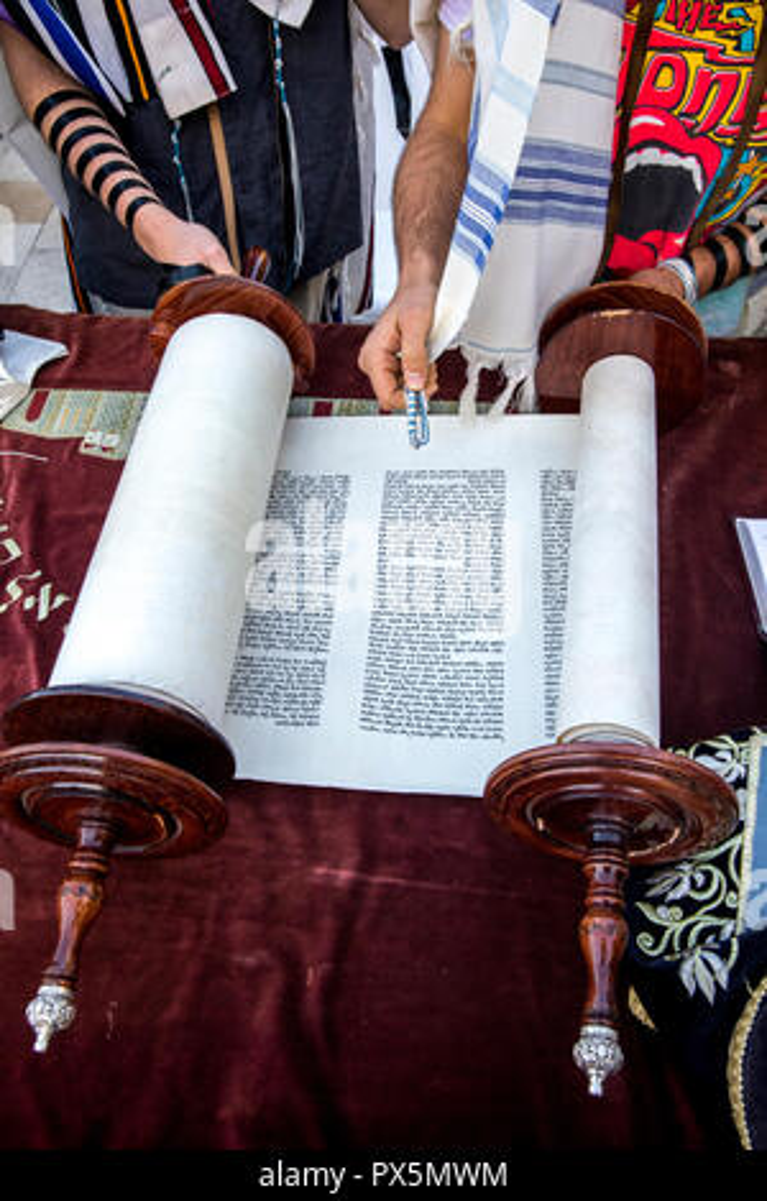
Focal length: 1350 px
### real length of the wooden scroll handle near (604, 844) (metres)?
0.238 metres.

### Width of the wooden scroll handle near (604, 844) please. Report lengths in metres.
0.156 metres.

